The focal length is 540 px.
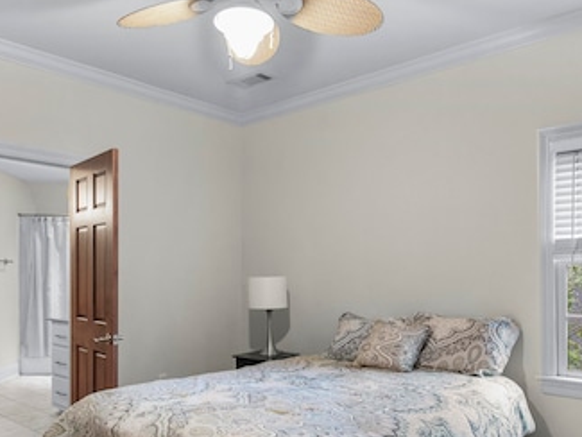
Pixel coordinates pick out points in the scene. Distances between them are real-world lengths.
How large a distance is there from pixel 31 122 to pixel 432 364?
299 centimetres

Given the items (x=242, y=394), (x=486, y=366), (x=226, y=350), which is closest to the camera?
(x=242, y=394)

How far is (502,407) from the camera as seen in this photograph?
8.91ft

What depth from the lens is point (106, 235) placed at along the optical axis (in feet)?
10.9

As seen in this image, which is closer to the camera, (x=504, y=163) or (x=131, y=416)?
(x=131, y=416)

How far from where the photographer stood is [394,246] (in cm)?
391

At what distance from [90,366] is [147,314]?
724mm

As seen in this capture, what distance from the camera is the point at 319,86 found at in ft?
14.3

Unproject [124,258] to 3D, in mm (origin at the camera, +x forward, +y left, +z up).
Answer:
(4061, 1267, -317)

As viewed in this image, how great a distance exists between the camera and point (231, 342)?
188 inches

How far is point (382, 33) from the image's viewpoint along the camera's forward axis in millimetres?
3455

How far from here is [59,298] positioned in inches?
275

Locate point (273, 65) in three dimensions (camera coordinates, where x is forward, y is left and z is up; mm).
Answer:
(3945, 133, 1051)

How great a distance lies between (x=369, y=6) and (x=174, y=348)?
3.03 m

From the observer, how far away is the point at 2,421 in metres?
4.63

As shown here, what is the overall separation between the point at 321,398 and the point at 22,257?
579cm

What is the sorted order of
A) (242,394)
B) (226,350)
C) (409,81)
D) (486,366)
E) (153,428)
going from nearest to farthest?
(153,428), (242,394), (486,366), (409,81), (226,350)

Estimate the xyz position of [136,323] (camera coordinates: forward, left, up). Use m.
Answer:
(4.07, 1.19, -0.82)

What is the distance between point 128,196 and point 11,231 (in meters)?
3.59

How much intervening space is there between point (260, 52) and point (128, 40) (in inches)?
52.5

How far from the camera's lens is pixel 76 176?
3.71 meters

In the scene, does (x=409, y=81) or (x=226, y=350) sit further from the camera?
(x=226, y=350)

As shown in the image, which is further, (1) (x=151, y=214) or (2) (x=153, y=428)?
(1) (x=151, y=214)
